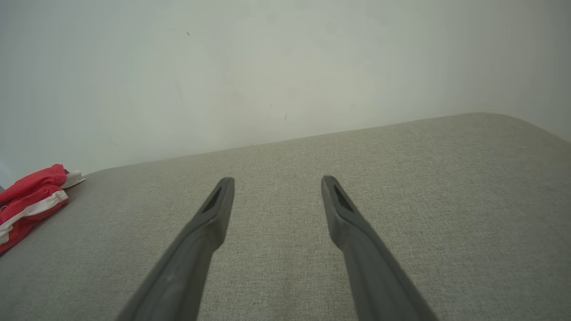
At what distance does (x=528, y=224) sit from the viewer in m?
0.19

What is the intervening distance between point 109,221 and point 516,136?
2.011ft

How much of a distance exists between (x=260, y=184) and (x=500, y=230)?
26.4 cm

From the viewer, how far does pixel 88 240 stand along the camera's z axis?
0.961 ft

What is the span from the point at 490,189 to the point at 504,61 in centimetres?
40.5

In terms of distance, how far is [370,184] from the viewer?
271mm

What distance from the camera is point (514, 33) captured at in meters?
0.42

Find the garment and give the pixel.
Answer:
[31, 200]

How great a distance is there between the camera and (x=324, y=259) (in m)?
0.20

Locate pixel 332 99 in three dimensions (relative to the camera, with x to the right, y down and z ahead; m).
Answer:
(0.114, -0.146, 0.532)

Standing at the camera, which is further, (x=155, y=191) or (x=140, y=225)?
(x=155, y=191)

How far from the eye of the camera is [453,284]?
0.17 m

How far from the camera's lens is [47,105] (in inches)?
24.41

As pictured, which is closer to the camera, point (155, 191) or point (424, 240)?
point (424, 240)

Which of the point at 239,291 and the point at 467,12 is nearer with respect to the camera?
the point at 239,291

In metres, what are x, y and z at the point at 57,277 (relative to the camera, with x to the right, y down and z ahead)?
(-0.280, 0.145, 0.252)

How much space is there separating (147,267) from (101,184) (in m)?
0.31

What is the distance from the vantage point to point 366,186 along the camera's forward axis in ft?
0.89
